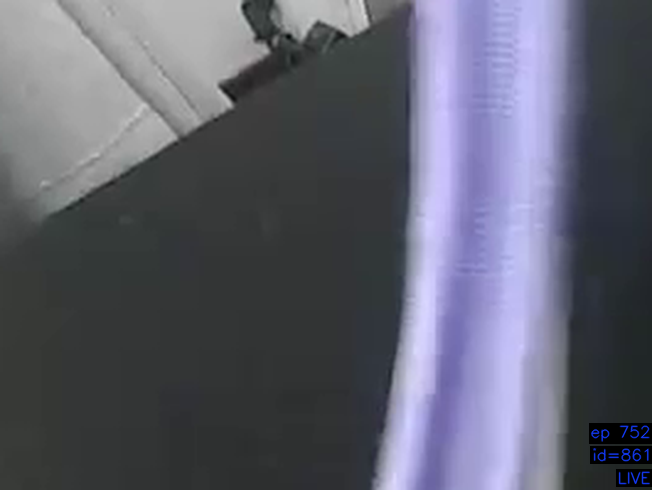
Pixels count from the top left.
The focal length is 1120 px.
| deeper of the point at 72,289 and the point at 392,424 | the point at 72,289 |
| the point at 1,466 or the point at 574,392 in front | the point at 574,392 |
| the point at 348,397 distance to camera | 378mm |
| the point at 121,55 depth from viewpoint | 739mm |
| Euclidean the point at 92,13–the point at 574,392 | 476mm |
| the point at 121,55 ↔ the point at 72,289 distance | 301mm |
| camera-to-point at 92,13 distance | 719mm |
